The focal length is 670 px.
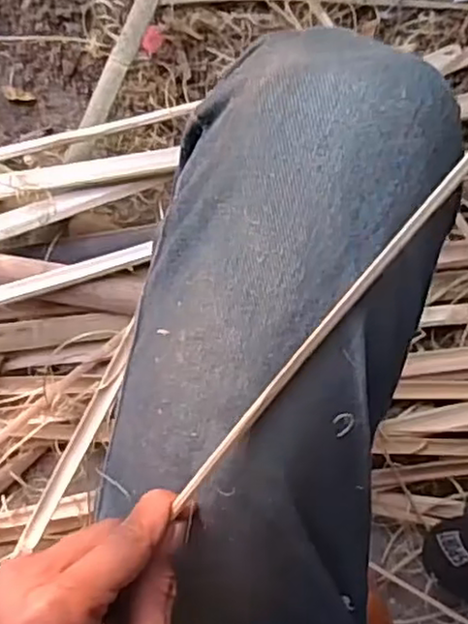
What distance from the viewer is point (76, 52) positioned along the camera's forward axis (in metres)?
0.84

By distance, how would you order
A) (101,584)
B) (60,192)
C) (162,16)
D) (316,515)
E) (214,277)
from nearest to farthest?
(101,584), (214,277), (316,515), (60,192), (162,16)

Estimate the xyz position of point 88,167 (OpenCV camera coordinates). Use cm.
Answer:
(-15.7, -15.5, 72.7)

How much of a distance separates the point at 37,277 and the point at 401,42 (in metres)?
0.49

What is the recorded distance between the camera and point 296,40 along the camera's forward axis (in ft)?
0.99

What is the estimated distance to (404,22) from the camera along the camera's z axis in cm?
79.7

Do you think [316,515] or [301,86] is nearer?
[301,86]

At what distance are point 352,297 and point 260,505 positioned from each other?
10.9 cm

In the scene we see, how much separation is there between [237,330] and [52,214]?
48.1 centimetres

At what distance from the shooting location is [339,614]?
386 mm

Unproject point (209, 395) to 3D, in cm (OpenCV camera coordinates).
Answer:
(-1.1, 3.7, 29.8)

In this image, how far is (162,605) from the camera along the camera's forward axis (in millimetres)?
284

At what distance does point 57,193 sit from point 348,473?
1.679ft

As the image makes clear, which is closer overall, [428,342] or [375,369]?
[375,369]

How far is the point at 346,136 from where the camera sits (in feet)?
0.89

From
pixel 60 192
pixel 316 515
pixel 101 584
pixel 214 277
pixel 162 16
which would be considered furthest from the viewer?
pixel 162 16

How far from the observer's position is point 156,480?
0.32 metres

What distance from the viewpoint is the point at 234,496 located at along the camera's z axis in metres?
0.31

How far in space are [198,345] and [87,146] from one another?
55.0 cm

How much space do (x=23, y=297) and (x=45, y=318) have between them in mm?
44

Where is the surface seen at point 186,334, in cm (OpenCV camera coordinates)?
(-2.1, 1.0, 30.1)

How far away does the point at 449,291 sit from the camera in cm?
78.2

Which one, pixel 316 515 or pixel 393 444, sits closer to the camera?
pixel 316 515
